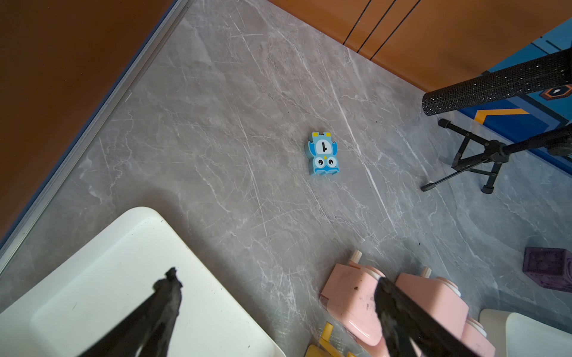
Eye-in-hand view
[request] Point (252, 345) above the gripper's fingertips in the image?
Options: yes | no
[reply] no
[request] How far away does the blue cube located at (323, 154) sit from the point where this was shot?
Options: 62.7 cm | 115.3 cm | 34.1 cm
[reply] 34.1 cm
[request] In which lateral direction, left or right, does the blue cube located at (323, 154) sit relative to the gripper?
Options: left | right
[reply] right
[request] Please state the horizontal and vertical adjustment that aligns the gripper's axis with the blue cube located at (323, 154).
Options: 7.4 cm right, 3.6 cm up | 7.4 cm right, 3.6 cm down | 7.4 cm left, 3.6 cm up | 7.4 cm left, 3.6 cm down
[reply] 7.4 cm right, 3.6 cm down
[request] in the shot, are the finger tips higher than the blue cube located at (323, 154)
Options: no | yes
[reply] no
